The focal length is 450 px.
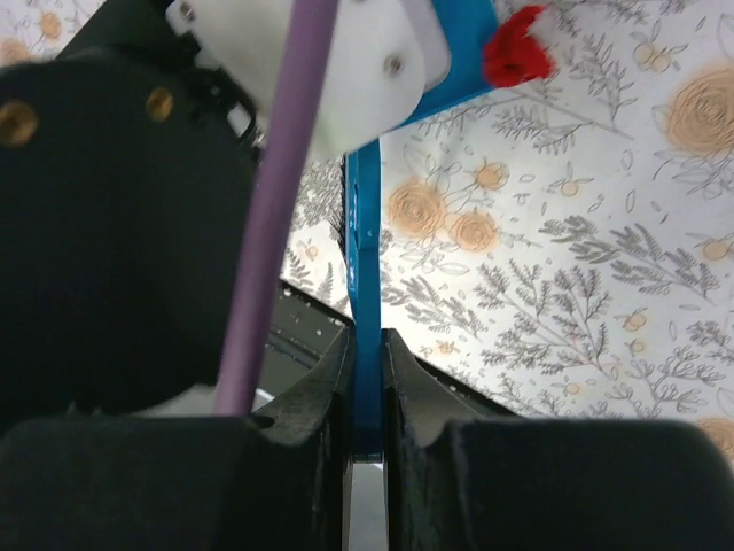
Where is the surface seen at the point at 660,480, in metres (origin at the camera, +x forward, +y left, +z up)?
(0.031, -0.020, -0.014)

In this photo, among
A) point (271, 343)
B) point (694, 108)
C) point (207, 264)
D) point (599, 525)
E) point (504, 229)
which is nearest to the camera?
point (599, 525)

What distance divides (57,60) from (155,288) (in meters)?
0.034

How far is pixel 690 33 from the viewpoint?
222 millimetres

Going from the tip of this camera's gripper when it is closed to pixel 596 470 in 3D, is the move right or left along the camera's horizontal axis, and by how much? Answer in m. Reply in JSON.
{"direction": "right", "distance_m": 0.018}

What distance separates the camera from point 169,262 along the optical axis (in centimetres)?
7.4

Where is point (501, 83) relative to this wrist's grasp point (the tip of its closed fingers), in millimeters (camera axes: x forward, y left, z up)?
(96, -73, 128)

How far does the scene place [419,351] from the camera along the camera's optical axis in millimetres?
360

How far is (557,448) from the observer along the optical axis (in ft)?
0.107

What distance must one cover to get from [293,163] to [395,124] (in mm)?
50

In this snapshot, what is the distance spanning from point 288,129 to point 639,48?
0.232 meters

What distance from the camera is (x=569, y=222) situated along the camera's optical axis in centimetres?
27.9

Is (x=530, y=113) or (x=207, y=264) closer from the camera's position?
(x=207, y=264)

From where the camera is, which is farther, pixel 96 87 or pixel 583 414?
pixel 583 414

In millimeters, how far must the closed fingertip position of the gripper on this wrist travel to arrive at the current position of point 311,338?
248

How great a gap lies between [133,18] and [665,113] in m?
0.254

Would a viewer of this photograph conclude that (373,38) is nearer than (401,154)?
Yes

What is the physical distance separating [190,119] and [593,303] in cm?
28.6

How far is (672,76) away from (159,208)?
26.6 cm

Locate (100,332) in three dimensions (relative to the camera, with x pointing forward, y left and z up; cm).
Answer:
(6.5, 4.0, -0.8)

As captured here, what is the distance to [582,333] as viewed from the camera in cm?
30.7

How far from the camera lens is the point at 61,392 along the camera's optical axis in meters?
0.062

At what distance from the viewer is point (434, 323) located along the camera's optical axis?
0.343m

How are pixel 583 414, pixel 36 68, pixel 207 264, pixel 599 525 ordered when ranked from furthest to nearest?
pixel 583 414
pixel 207 264
pixel 36 68
pixel 599 525

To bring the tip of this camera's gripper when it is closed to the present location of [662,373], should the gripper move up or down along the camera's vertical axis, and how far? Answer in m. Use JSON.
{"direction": "down", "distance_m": 0.043}

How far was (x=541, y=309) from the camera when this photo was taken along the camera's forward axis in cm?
30.9

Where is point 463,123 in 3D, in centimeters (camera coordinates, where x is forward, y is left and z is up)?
(27.5, -5.7, 9.6)
